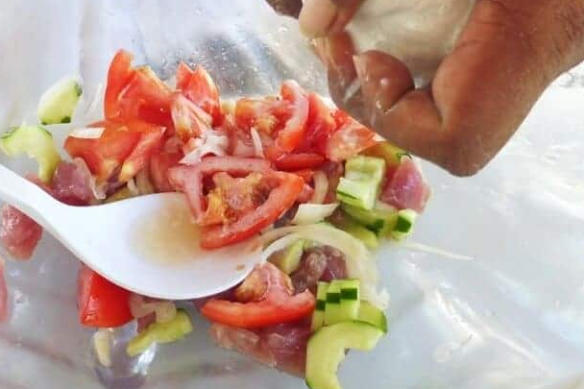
distance camera the tomato wedge at <261, 302>
Answer: Roughly 56.4 centimetres
From the sliced cucumber at <334, 354>, how far is the tomato wedge at <261, 302>?
Answer: Roughly 4.2 centimetres
Need depth of the salad mixture from the camera.
Answer: Roughly 58.2 centimetres
Can you tell me whether the sliced cucumber at <334, 354> or point <156, 46> is closer to the camera?
Answer: The sliced cucumber at <334, 354>
